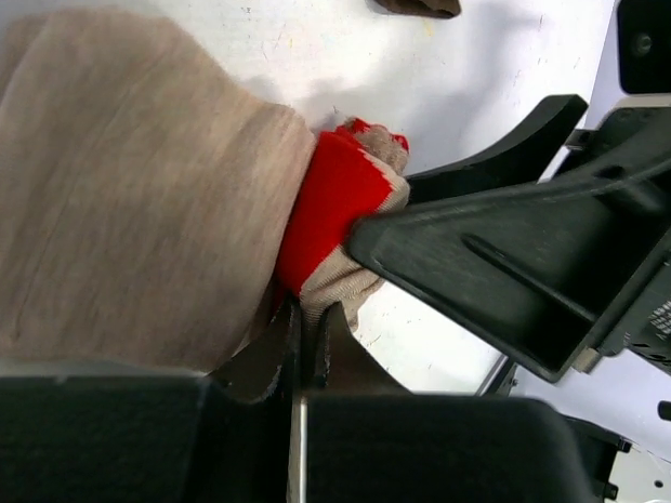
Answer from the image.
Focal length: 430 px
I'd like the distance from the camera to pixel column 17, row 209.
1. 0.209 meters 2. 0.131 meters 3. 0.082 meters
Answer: 3
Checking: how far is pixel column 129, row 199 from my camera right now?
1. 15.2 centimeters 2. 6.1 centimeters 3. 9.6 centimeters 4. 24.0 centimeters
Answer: 3
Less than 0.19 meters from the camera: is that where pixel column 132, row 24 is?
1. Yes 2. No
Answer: 1
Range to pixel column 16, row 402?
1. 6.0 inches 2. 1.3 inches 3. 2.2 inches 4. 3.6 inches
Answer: 2
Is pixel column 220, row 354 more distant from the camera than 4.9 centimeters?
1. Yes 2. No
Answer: 1
